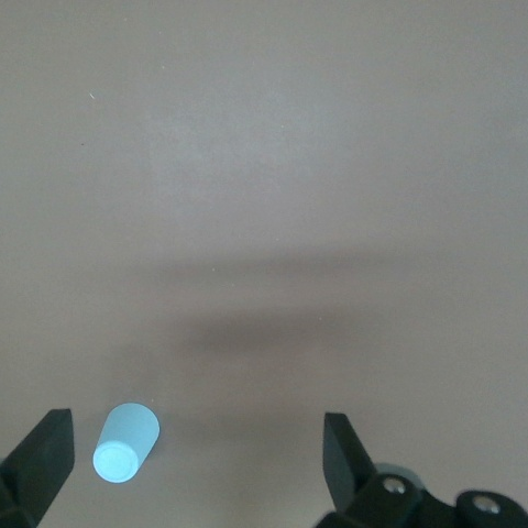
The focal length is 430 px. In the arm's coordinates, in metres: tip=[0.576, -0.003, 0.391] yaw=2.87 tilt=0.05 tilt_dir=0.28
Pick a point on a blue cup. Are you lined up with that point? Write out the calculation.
Blue cup: at (127, 442)
Going straight down, the gripper lands at: (230, 269)
Offset right in the image ≈ -0.125 m
Offset up in the image ≈ -0.197 m
Image right, in the arm's axes = (cos(yaw), sin(yaw)) = (cos(2.87), sin(2.87)) = (-0.963, 0.268)
Image up, in the arm's axes = (-sin(yaw), cos(yaw)) = (-0.268, -0.963)
Move = offset right × image right + offset up × image up = -0.125 × (-0.963, 0.268) + (-0.197) × (-0.268, -0.963) = (0.173, 0.156) m
Target = tip + move = (0.576, -0.003) + (0.173, 0.156) = (0.749, 0.153) m
Length of the move = √(0.173² + 0.156²) = 0.233 m
Lined up (within 0.02 m)? 0.233 ≥ 0.02, so no
